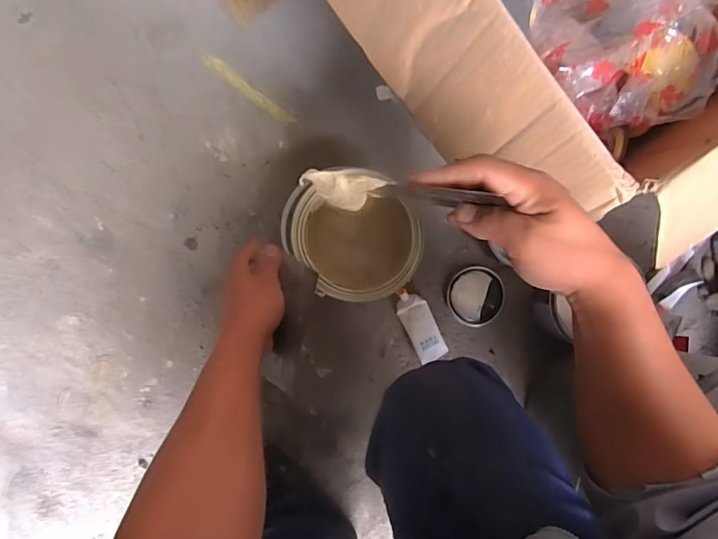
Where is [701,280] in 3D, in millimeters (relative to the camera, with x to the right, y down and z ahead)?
(595, 18, 708)

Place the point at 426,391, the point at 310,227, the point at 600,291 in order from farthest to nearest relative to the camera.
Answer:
the point at 310,227
the point at 426,391
the point at 600,291

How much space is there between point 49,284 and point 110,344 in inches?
4.44

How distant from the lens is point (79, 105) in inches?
27.51

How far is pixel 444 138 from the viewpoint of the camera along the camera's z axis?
448 millimetres

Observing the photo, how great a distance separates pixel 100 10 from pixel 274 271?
1.598 ft

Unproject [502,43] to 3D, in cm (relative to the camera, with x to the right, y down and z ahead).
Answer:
(12.1, -18.4, 37.5)

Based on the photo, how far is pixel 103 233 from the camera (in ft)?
2.290

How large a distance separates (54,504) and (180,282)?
1.203ft

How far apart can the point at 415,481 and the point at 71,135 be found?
655mm

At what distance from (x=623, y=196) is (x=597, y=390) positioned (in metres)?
0.175

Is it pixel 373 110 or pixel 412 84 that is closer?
pixel 412 84

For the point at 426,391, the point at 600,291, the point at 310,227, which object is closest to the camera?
the point at 600,291

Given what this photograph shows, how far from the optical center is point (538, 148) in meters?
0.395

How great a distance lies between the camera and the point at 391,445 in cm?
43.5

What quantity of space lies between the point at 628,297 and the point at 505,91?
212 millimetres

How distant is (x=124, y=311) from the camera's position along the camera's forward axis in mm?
694

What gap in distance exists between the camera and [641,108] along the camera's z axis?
1.514 ft

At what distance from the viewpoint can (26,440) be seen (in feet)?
2.210

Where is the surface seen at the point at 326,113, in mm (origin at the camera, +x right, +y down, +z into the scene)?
(-41, -230, 709)

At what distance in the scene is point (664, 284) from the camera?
70.7cm

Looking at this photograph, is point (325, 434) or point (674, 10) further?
point (325, 434)
